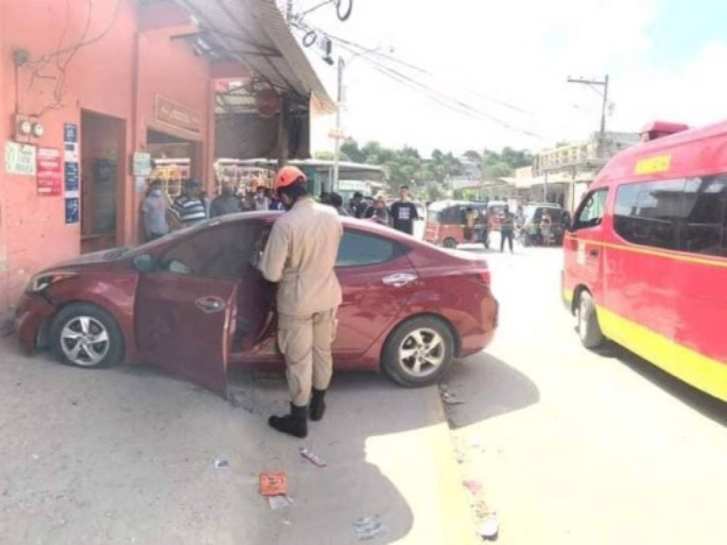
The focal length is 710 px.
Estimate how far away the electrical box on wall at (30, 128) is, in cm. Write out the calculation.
Endpoints: (13, 128), (44, 128)
True size ≈ 31.9 cm
Size in the image = 44 − 13 = 31 px
Depth = focal length × true size ÷ size in the image = 710 × 31.9 ÷ 31 = 730.6 cm
